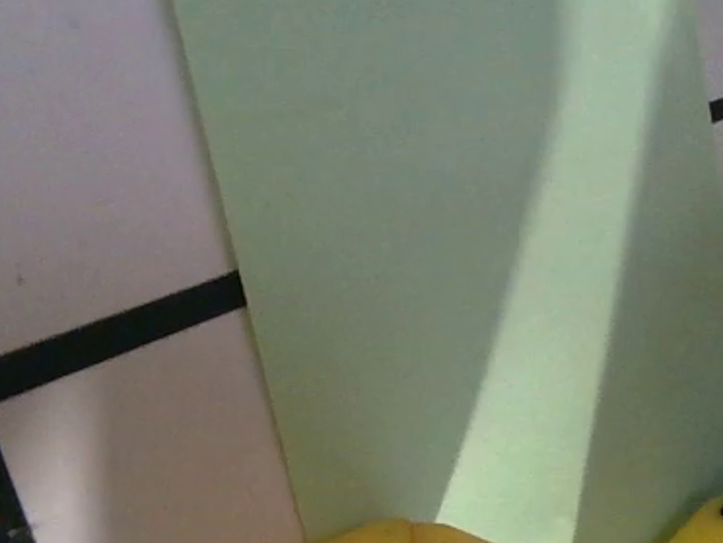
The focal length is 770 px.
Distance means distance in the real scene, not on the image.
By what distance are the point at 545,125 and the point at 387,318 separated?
0.128ft

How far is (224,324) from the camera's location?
8.2cm

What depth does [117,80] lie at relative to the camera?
0.07 m

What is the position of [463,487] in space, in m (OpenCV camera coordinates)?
(0.014, 0.029, 0.103)

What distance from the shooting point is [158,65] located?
77mm

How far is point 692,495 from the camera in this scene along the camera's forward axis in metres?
0.14

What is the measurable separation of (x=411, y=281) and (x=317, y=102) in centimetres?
2.5

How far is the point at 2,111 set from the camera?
69 millimetres

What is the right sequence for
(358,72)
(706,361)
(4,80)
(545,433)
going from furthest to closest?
1. (706,361)
2. (545,433)
3. (358,72)
4. (4,80)

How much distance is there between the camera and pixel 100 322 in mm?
74

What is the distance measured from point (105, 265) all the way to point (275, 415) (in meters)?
0.03

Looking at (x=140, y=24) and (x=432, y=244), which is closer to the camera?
(x=140, y=24)

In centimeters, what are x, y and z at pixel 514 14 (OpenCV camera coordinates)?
(2.1, -3.6, 10.6)

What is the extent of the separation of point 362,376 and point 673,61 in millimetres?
81

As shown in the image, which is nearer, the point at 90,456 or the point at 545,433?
the point at 90,456

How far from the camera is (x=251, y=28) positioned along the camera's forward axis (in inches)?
3.26

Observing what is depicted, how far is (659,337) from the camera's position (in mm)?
129

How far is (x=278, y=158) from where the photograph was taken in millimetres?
85

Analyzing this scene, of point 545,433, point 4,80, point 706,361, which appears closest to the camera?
point 4,80

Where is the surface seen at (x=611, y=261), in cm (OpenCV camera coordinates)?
(4.0, -0.2, 12.0)

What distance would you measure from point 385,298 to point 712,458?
8.4 centimetres

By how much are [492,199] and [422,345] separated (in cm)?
2.3

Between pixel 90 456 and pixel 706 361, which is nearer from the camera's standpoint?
pixel 90 456
